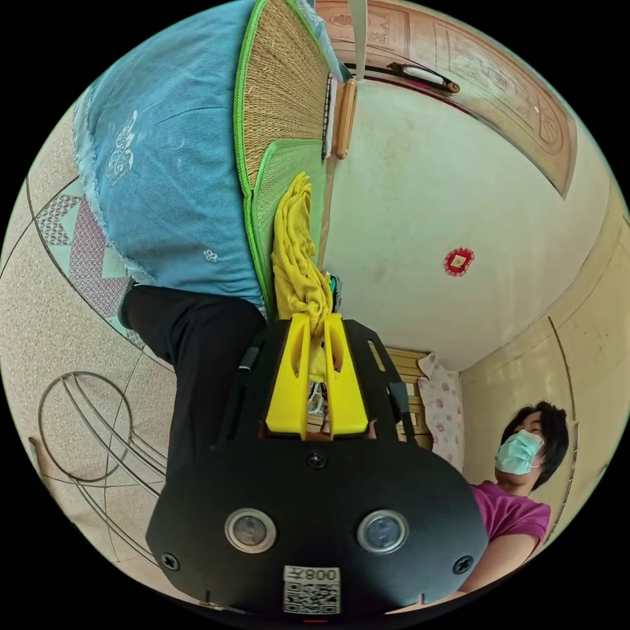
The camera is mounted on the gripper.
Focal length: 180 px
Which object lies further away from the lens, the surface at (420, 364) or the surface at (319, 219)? surface at (420, 364)
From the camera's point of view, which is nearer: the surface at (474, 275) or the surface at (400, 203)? surface at (400, 203)
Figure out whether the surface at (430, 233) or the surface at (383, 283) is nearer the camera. surface at (430, 233)
